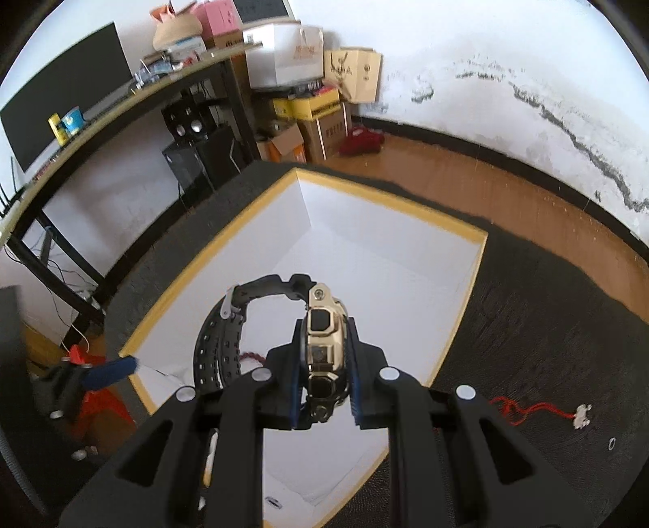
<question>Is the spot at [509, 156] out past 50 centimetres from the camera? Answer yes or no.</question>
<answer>yes</answer>
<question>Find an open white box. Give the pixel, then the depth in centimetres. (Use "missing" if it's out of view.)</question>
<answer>[406, 260], 29.4 centimetres</answer>
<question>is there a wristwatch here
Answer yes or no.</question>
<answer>yes</answer>
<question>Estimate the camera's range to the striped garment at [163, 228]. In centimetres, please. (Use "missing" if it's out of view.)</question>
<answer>missing</answer>
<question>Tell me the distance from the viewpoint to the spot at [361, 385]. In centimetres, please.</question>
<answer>7.6 centimetres</answer>
